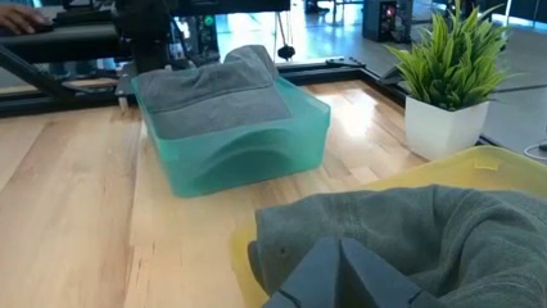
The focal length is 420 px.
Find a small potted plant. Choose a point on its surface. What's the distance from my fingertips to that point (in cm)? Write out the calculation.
Where the fingertips would meet: at (342, 255), depth ≈ 10.9 cm
Small potted plant: at (450, 71), depth ≈ 42.8 cm
Forward = object depth - fingertip depth = 42.8 - 10.9 = 31.9 cm
Right of the fingertips ≈ 14.3 cm
Down from the fingertips ≈ -13.6 cm
Straight-line distance = sqrt(forward^2 + right^2 + down^2) = sqrt(31.9^2 + 14.3^2 + (-13.6)^2) = 37.5 cm
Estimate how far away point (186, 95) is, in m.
0.462
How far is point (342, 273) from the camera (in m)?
0.088
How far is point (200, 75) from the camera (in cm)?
47.3
